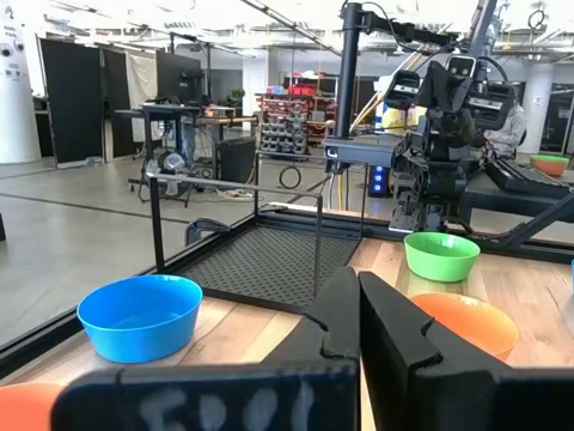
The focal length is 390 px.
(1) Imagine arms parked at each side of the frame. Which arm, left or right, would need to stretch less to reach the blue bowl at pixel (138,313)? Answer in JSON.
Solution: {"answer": "left"}
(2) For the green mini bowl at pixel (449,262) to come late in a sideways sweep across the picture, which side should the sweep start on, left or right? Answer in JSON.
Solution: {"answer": "left"}
